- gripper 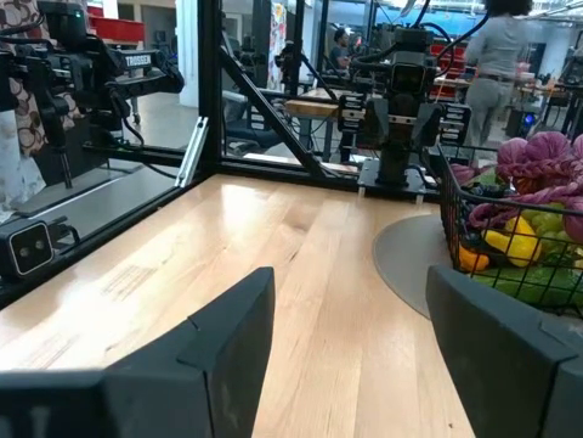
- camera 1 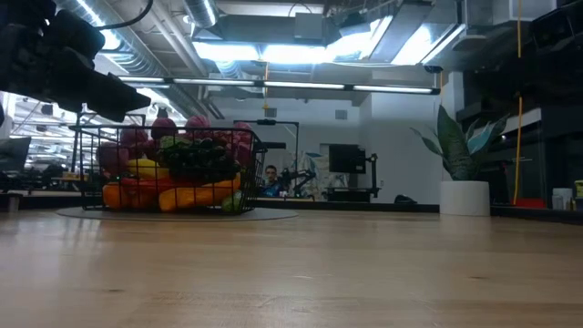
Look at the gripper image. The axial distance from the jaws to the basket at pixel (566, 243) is 267mm.
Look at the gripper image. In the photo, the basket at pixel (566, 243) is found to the right of the gripper.
